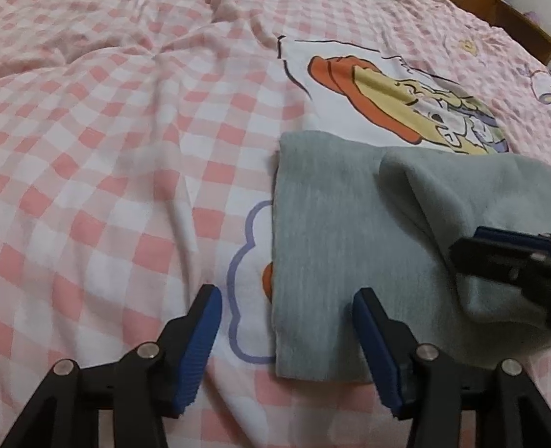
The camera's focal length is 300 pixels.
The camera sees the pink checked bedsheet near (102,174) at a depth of 14.5 cm.
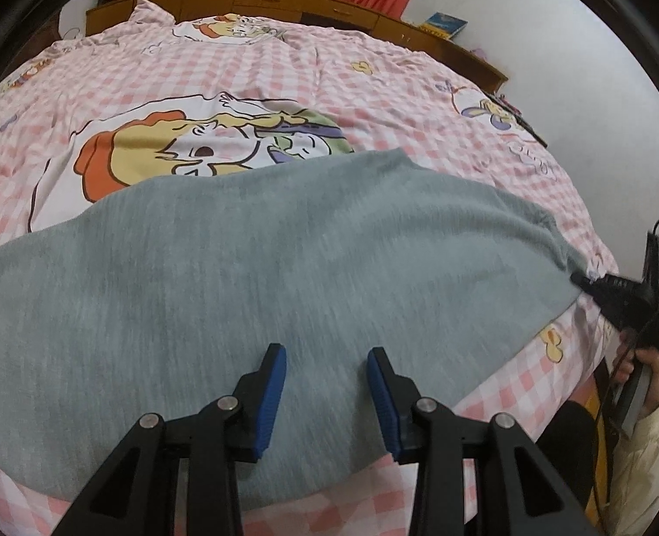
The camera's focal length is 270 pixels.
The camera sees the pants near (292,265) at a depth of 14.0 cm.
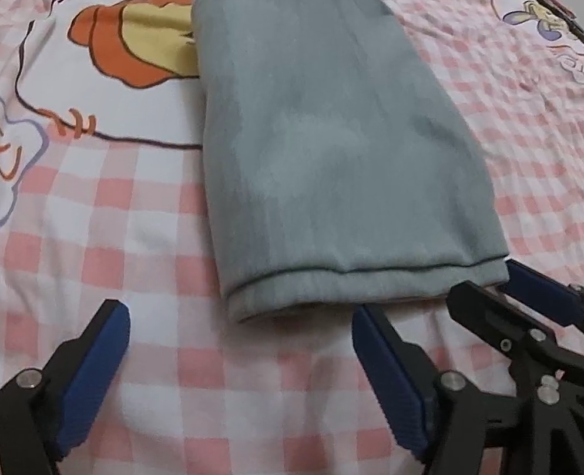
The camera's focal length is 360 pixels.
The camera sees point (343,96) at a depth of 17.6 cm.
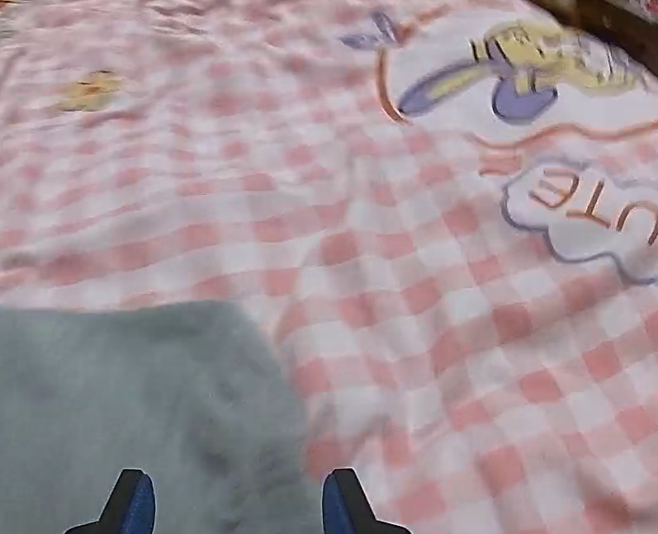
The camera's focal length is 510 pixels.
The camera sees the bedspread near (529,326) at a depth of 22.2 cm.
